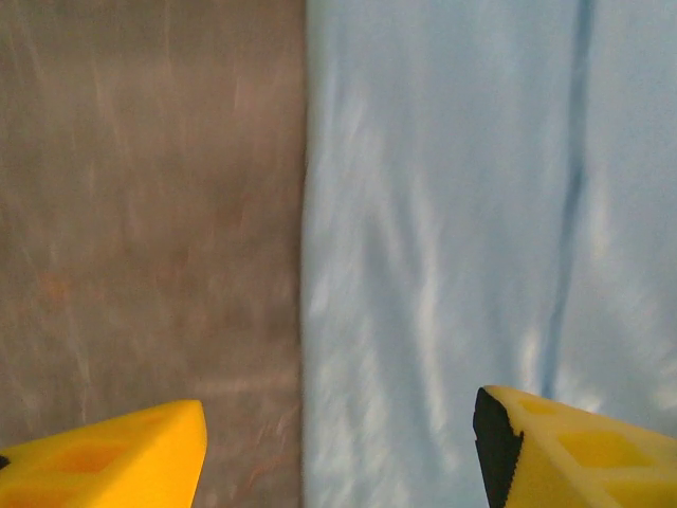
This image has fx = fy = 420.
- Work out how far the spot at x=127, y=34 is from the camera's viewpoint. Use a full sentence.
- The range from the camera to the spot at x=127, y=34 is 5.4 inches.
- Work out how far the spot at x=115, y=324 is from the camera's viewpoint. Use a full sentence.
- The range from the camera to the spot at x=115, y=324 is 5.9 inches.
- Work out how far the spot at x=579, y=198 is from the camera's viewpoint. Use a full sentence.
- The range from the camera to the spot at x=579, y=198 is 7.0 inches.
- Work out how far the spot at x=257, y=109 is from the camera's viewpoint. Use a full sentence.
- The range from the camera to the spot at x=257, y=109 is 5.8 inches.
